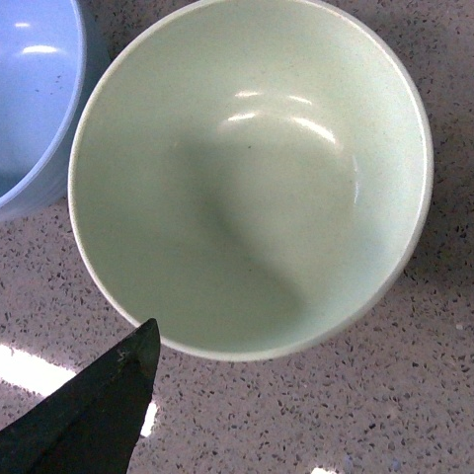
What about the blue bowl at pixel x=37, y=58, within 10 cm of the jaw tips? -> No.
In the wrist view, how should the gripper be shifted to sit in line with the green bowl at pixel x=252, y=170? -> Left by 2.2 cm and up by 0.2 cm.
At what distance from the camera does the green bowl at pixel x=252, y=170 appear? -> 19.7 cm.
